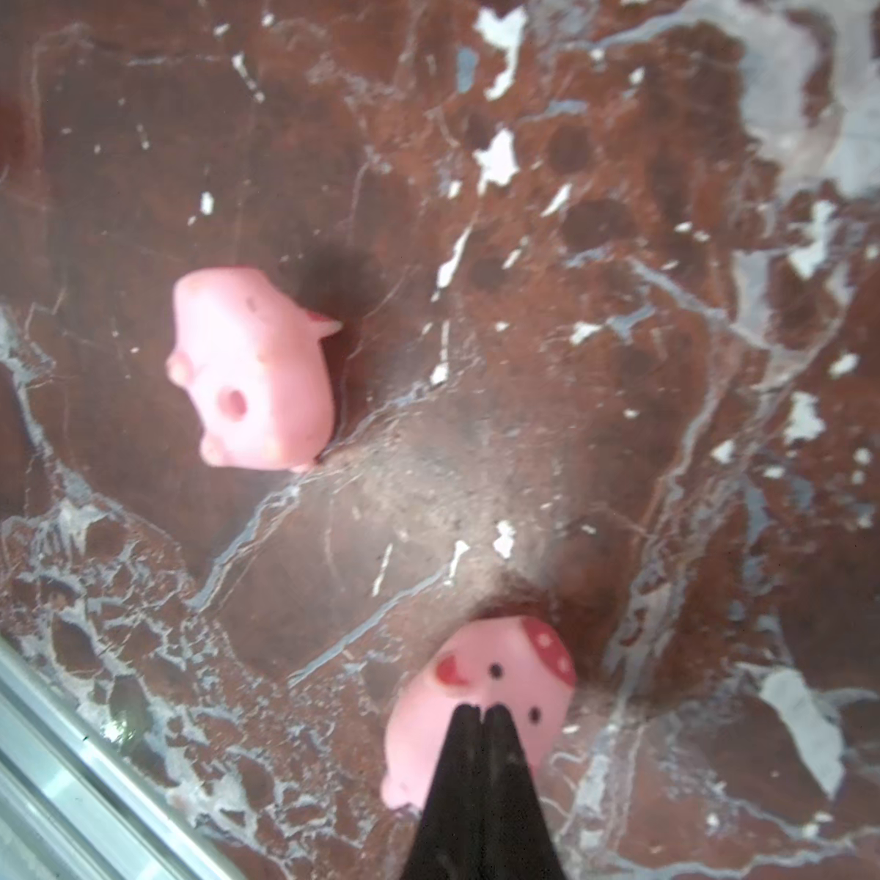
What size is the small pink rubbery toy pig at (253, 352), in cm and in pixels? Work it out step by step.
Actual size ≈ 4.2 cm
Edges: (245, 467), (259, 271)
Size in pixels = √((259 − 245)² + (467 − 271)²) = 196 px
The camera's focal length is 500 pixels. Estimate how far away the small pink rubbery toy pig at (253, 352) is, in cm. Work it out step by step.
Distance = focal length × actual size ÷ size in pixels = 500 × 4.2 ÷ 196 = 10.7 cm
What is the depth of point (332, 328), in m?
0.124
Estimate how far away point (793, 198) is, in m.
0.095
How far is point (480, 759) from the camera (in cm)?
7.7
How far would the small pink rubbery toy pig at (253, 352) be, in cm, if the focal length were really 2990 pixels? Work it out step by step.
Distance = focal length × actual size ÷ size in pixels = 2990 × 4.2 ÷ 196 = 64.1 cm
